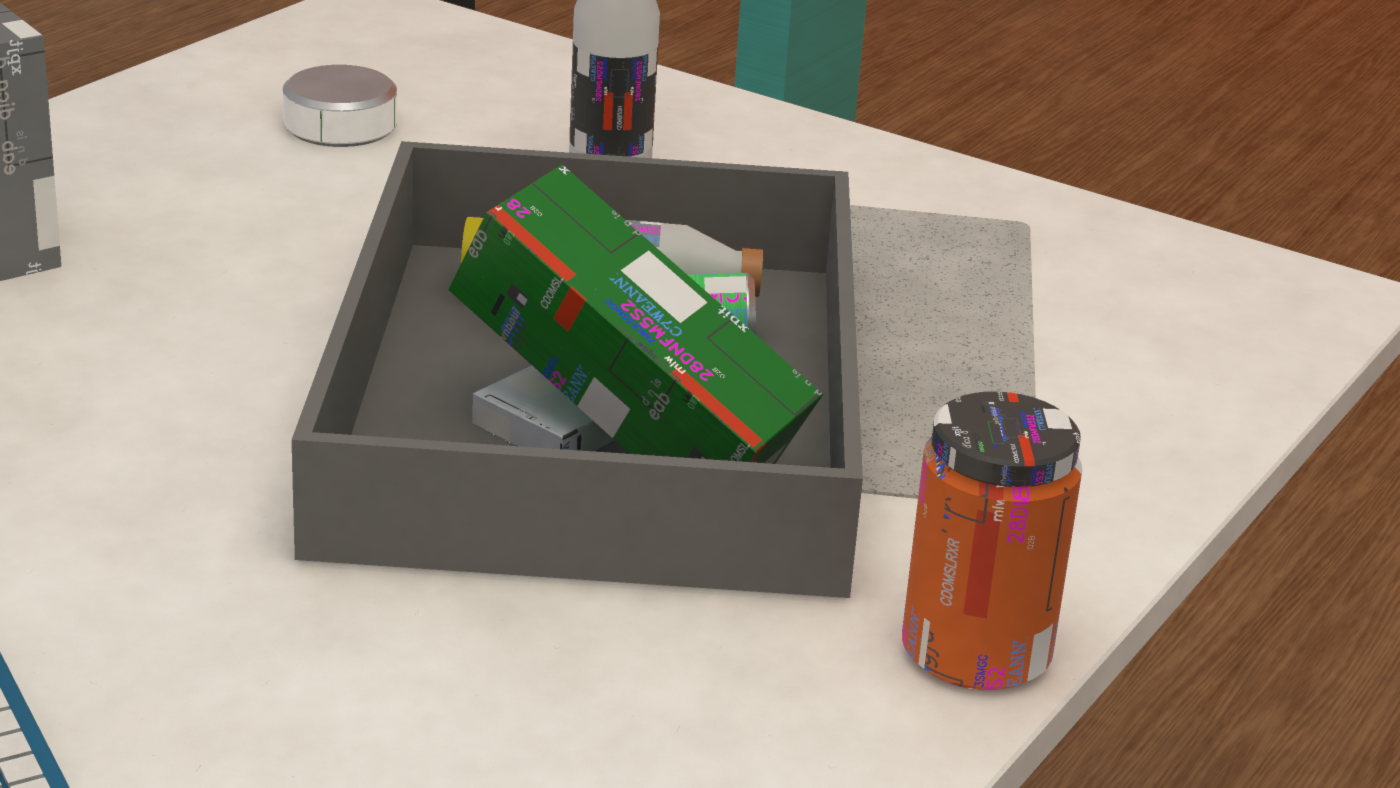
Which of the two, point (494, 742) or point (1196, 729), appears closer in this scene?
point (494, 742)

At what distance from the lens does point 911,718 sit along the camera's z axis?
1206mm

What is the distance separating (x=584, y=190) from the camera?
1.375 metres

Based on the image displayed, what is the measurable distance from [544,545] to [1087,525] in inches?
12.57

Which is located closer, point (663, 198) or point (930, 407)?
point (930, 407)

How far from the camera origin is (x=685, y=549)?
128.3cm

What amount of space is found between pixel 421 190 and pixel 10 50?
280 mm

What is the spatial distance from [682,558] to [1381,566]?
1.553m

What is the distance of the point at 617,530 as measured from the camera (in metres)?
1.278

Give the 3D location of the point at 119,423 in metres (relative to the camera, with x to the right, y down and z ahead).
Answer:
(-0.342, 0.017, 1.414)

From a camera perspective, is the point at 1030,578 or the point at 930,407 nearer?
the point at 1030,578

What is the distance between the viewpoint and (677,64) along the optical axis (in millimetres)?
3831

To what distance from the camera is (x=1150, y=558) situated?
1.351 metres

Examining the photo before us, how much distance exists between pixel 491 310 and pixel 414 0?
30.31 inches

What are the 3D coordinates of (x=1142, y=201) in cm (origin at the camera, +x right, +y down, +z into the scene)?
(63.8, -27.8, 346.6)

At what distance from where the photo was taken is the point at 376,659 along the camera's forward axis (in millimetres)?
1223

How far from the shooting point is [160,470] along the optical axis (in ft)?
4.498

